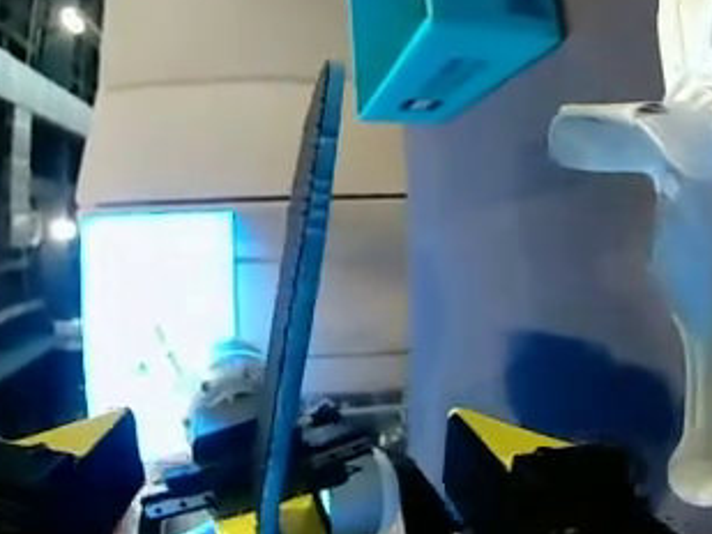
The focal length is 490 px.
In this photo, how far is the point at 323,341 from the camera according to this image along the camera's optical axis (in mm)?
2137

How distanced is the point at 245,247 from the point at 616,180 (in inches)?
67.49

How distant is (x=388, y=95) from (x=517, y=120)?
17.3 centimetres

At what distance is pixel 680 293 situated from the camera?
196mm

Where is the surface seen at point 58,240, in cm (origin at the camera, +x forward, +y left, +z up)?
(538.6, 378.6, 30.5)

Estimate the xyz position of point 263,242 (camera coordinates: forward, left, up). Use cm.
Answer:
(195.7, 37.5, 9.8)

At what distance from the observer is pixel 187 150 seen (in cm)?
193.9

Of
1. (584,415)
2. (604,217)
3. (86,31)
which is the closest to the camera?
(604,217)

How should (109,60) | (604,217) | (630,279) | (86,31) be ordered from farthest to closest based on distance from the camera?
(86,31)
(109,60)
(604,217)
(630,279)

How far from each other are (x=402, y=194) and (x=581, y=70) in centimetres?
168.2

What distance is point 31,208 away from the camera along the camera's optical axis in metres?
5.07

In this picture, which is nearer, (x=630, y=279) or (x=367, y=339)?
(x=630, y=279)

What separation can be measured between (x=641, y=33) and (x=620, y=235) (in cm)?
16.6

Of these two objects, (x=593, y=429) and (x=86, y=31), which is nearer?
(x=593, y=429)

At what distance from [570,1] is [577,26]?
0.03 m

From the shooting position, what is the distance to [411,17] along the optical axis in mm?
725

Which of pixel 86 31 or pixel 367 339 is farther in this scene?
pixel 86 31

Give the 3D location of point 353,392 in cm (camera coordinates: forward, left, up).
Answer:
(221.2, 0.3, -58.4)

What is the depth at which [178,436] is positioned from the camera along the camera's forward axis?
1804mm

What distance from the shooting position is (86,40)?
490.8 centimetres

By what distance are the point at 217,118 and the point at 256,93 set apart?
21.0 cm

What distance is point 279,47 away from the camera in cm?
205.7

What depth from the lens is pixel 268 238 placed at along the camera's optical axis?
6.429 ft
